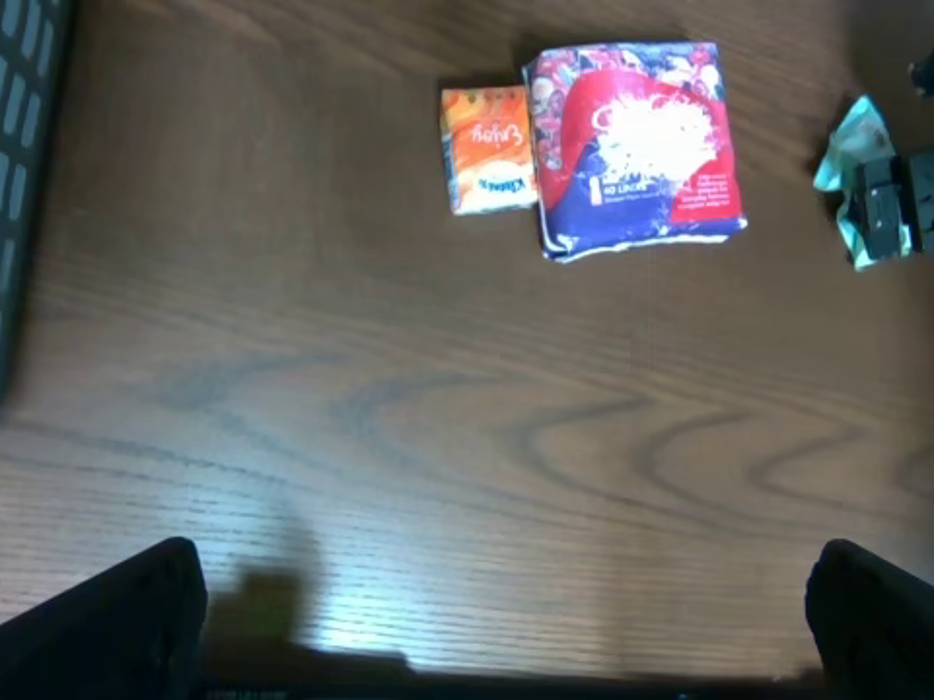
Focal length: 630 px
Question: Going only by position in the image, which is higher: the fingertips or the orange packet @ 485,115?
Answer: the orange packet @ 485,115

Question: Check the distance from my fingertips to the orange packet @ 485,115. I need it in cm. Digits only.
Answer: 34.4

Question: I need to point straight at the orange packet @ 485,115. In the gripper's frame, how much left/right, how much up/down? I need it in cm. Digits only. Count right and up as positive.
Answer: -1.1, 3.1

